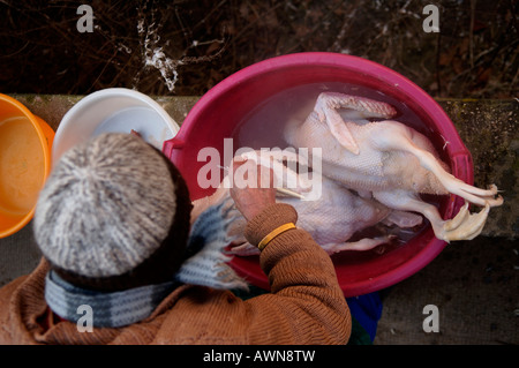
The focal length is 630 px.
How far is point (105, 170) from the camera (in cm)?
86.3
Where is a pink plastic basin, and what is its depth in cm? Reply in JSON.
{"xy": [322, 70], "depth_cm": 139.0}
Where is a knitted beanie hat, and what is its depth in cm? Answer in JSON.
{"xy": [113, 215], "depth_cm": 86.3}
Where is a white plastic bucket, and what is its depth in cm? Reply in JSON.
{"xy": [113, 119], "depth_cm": 158.6}
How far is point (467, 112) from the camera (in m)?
1.501
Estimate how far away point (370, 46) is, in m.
1.764
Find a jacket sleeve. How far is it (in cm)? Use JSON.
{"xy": [295, 287], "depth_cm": 108.2}
